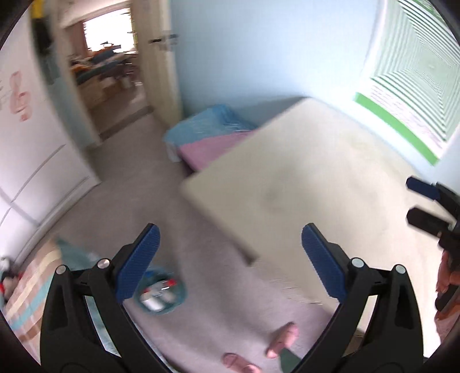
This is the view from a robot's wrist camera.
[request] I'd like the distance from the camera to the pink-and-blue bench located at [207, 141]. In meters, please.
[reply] 0.882 m
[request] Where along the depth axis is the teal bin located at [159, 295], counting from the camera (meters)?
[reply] 0.615 m
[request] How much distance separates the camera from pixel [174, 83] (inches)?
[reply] 40.4 in
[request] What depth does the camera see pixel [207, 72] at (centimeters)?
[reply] 93.0 cm
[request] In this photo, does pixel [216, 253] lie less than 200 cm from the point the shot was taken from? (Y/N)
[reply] Y
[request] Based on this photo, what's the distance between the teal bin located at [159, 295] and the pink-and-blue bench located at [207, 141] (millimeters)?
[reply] 790 mm
